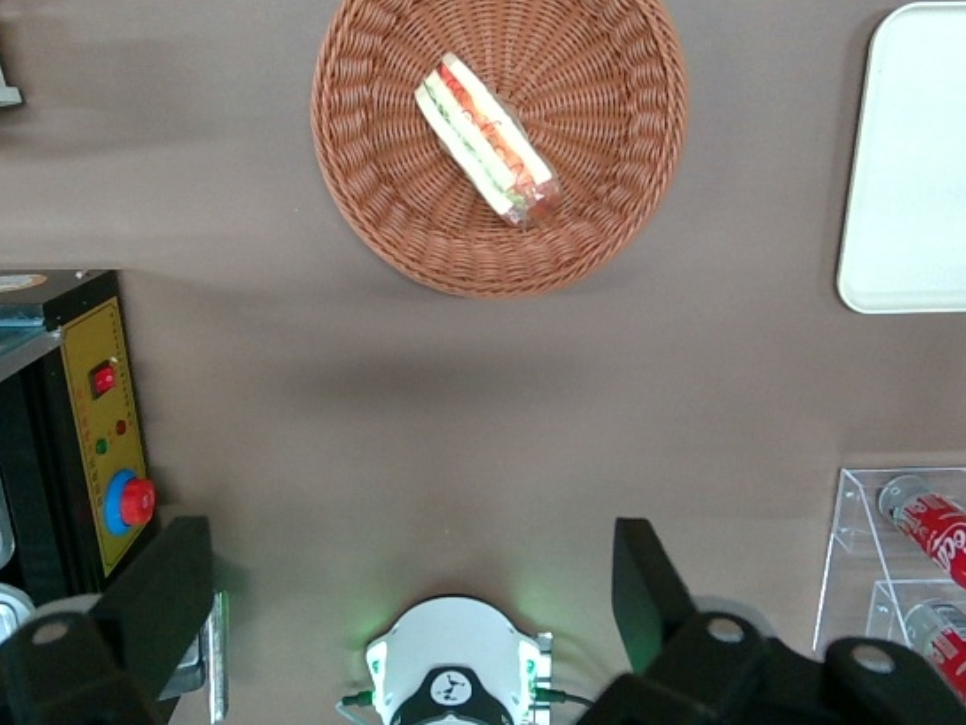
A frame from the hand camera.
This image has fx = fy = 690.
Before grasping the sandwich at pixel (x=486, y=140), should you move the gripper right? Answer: yep
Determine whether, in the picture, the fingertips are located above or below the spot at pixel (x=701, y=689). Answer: above
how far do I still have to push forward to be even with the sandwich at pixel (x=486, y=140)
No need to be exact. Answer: 0.36 meters
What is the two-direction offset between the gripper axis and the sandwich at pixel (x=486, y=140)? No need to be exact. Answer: 0.03 meters to the right; 0.12 meters up
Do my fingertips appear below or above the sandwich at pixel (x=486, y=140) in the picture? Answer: below
